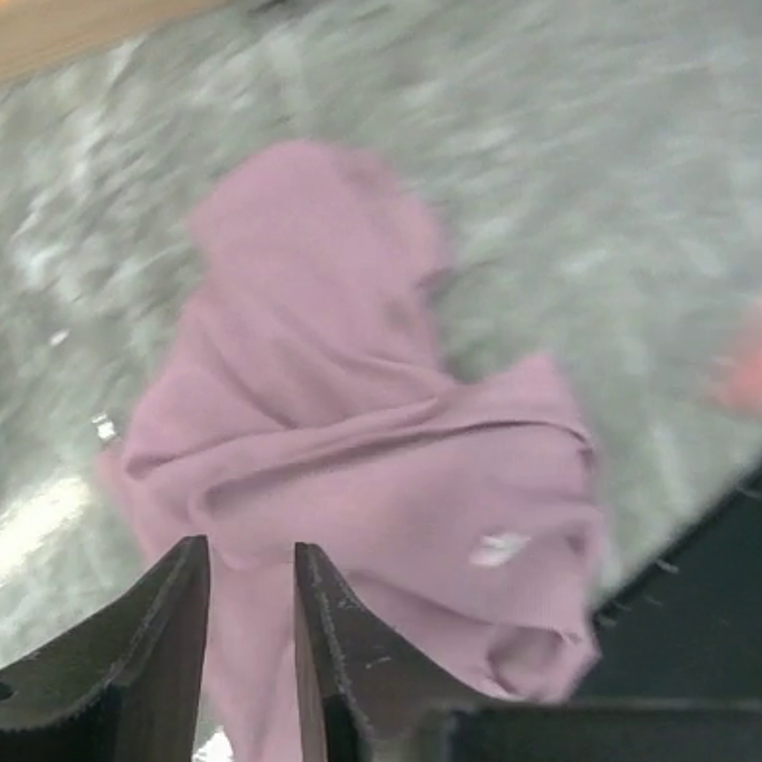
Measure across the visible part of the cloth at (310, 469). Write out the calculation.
Real size ≈ 18.7 cm
Edge pixels: (143, 545), (549, 363)
Apparent size = √((549 − 143)² + (545 − 363)²) = 445 px
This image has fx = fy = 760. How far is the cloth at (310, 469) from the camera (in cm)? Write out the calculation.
Depth = focal length × real size / apparent size = 760 × 18.7 / 445 = 31.9 cm
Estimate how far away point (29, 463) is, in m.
0.34
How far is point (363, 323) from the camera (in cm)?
31.5
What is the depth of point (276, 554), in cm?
33.8
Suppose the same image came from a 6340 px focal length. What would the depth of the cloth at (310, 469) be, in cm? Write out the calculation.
Depth = focal length × real size / apparent size = 6340 × 18.7 / 445 = 266.4 cm
